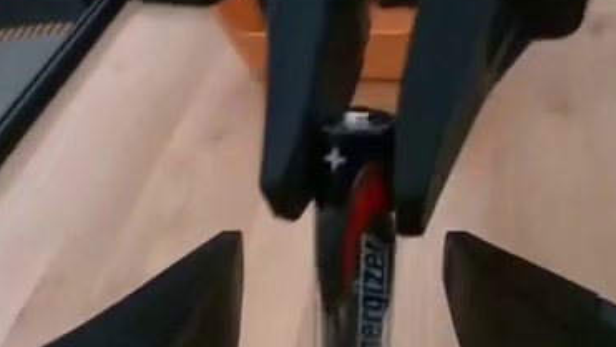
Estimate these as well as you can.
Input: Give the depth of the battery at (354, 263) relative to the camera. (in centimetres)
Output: 9.5
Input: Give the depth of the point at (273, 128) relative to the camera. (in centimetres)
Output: 9.1
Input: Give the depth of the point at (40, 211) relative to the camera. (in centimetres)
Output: 40.3
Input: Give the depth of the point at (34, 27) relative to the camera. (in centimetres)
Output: 261.1
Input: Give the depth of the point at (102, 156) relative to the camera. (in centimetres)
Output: 42.6
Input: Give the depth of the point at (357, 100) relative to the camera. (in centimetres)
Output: 38.6
